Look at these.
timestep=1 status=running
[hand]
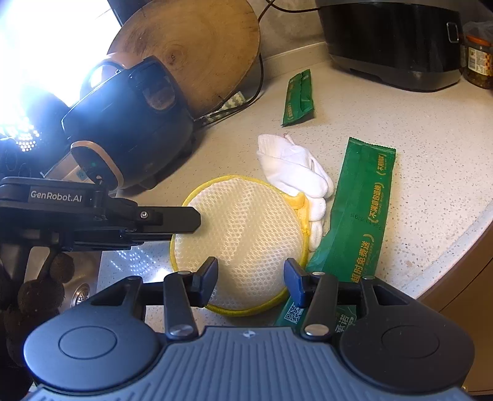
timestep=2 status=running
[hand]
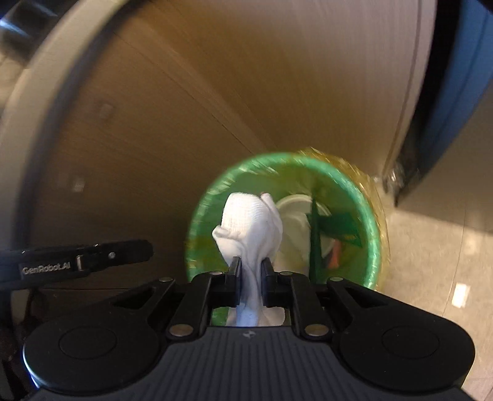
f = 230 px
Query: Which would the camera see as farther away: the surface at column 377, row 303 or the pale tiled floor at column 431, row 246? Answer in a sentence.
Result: The pale tiled floor at column 431, row 246 is the farther one.
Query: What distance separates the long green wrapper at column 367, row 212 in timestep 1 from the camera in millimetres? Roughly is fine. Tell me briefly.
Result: Roughly 178 mm.
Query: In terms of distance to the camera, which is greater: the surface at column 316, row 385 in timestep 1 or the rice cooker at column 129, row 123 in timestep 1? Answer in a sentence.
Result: The rice cooker at column 129, row 123 in timestep 1 is more distant.
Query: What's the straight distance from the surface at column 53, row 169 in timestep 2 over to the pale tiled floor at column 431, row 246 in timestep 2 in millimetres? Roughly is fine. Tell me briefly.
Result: Straight line: 1116 mm.
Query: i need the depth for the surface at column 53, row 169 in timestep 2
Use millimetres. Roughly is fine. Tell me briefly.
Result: Roughly 223 mm from the viewpoint.
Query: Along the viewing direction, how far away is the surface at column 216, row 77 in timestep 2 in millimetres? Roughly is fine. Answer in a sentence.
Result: It's 414 mm away.
